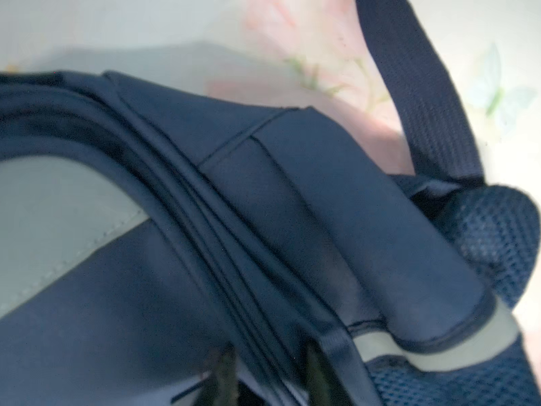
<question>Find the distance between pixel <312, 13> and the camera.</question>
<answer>10.9 cm</answer>
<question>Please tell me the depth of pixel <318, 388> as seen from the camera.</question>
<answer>6.1 cm</answer>
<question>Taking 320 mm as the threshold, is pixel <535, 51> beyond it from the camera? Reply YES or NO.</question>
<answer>NO</answer>
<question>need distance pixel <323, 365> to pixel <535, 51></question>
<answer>18.8 cm</answer>
